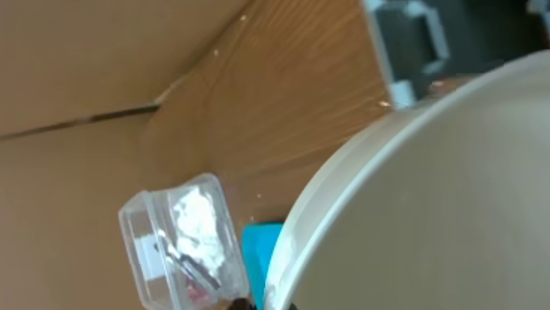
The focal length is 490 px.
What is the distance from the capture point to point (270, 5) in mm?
449

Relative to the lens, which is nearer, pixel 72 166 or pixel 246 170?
pixel 246 170

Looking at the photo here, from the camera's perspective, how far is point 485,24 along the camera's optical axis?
197mm

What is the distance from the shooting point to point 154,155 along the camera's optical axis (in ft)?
3.16

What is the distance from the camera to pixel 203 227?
2.302 ft

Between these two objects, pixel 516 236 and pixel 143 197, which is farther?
pixel 143 197

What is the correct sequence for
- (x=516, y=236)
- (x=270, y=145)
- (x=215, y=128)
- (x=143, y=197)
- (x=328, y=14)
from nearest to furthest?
1. (x=516, y=236)
2. (x=328, y=14)
3. (x=270, y=145)
4. (x=215, y=128)
5. (x=143, y=197)

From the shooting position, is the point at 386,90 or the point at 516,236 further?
the point at 386,90

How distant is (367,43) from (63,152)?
0.85 metres

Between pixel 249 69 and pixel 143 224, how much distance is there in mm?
518

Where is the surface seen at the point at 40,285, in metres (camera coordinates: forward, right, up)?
(0.986, -0.485, -0.270)

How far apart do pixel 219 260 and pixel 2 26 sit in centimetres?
44.3

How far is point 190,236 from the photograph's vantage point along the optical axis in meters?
0.72

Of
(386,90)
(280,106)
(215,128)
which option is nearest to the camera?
(386,90)

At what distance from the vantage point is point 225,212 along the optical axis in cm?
66.9

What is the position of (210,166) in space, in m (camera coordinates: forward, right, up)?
(0.683, -0.091, -0.016)

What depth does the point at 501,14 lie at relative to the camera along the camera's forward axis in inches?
7.98

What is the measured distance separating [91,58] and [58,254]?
62.7 cm

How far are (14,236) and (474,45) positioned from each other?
3.324ft

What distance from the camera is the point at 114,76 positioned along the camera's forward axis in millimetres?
619

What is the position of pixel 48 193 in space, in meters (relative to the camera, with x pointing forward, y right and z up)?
(1.001, -0.477, -0.080)

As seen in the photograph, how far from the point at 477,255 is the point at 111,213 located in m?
1.02

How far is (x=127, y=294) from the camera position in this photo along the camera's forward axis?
1.05 meters
